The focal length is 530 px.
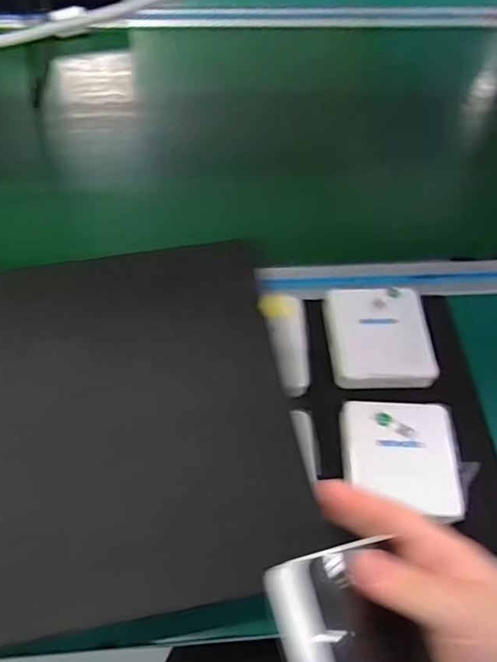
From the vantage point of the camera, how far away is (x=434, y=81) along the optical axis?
4.107 feet

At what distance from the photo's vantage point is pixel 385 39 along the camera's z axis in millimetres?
1343

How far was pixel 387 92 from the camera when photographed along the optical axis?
139.0 centimetres

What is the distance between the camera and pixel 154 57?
1777 mm

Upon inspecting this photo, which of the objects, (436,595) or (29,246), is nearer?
(436,595)

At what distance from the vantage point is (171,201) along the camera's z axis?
2.050 meters

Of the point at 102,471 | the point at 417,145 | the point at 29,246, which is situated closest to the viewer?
the point at 102,471

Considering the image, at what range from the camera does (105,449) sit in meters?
0.430

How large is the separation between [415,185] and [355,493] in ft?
4.017

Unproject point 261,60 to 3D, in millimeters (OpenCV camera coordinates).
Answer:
(28, -712, 1608)

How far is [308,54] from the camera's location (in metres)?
1.510

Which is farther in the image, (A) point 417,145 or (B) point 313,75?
(B) point 313,75

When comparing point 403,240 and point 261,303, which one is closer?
point 261,303

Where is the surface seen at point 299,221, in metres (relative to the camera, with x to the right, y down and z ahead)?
(0.155, -0.325, 1.773)

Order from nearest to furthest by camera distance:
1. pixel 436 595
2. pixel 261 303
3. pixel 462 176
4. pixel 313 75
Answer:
pixel 436 595
pixel 261 303
pixel 462 176
pixel 313 75

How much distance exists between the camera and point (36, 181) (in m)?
0.683

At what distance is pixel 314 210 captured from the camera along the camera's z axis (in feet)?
5.617

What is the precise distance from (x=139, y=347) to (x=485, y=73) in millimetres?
973

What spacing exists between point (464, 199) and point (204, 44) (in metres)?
0.902

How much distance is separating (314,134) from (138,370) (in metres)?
1.323

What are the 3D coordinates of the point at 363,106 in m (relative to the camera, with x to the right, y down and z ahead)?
(0.279, -0.536, 1.458)

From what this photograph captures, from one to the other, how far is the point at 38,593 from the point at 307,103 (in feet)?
4.895

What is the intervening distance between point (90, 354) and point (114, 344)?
0.068 ft
